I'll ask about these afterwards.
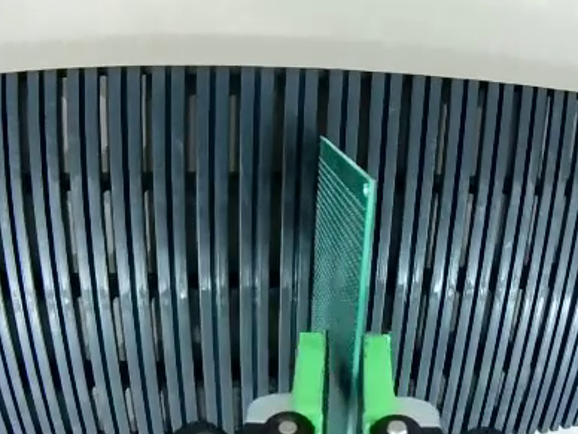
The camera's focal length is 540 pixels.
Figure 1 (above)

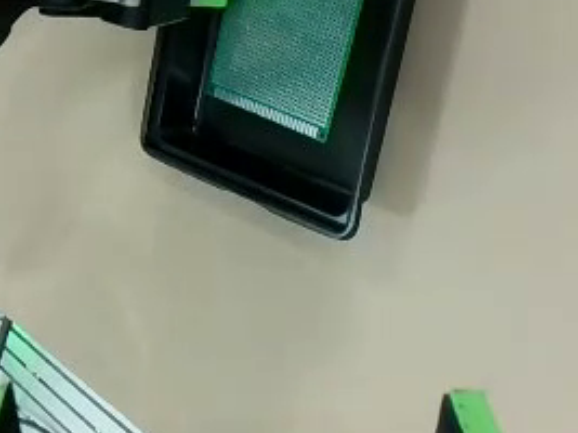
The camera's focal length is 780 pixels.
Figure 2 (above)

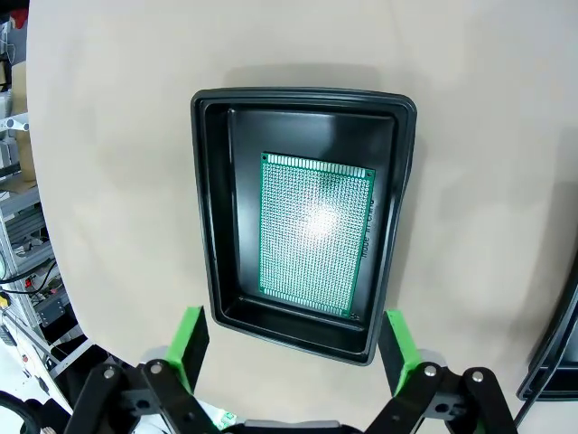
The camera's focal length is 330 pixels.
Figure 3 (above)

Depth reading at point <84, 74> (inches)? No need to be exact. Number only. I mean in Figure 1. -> 7
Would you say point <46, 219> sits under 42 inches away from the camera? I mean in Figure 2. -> Yep
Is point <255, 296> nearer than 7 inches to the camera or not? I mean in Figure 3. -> Nope
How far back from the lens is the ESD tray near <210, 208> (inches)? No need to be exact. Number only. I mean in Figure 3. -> 9
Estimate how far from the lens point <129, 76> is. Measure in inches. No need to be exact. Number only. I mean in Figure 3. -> 9
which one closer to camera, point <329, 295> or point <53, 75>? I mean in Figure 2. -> point <329, 295>
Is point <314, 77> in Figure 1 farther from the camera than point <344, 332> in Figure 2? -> Nope
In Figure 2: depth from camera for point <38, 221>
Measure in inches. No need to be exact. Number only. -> 21
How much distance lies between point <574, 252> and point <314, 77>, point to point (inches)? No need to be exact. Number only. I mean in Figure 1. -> 6
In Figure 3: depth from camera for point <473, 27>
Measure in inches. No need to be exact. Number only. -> 6
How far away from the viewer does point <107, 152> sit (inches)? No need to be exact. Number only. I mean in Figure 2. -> 18
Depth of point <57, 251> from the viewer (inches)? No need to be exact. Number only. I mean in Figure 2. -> 20
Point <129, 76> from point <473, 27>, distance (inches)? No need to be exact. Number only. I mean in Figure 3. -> 11
